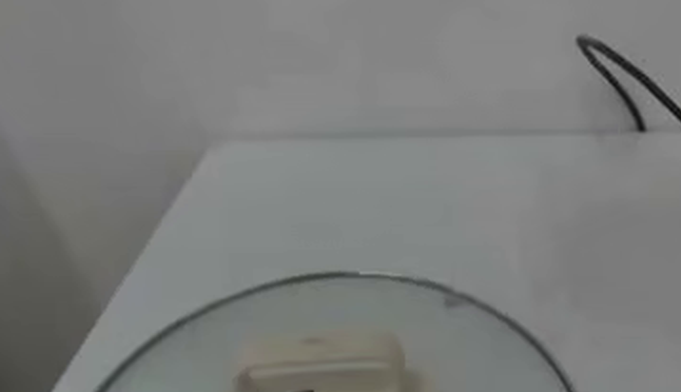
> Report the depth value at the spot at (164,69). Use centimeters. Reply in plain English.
The distance between the lens and the spot at (164,69) is 64.6 cm.
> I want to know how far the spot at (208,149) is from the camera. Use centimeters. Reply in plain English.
From the lens, the spot at (208,149) is about 68.1 cm away.
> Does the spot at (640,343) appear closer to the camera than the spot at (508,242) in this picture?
yes
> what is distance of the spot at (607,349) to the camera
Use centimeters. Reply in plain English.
The spot at (607,349) sits 37.1 cm from the camera.
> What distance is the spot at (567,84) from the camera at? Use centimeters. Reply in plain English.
The distance from the camera to the spot at (567,84) is 61.7 cm.
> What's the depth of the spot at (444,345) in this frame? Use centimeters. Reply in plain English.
Judging by eye, the spot at (444,345) is 37.9 cm from the camera.
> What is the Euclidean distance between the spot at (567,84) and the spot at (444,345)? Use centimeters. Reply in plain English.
A straight line from the spot at (567,84) to the spot at (444,345) would be 35.3 cm long.
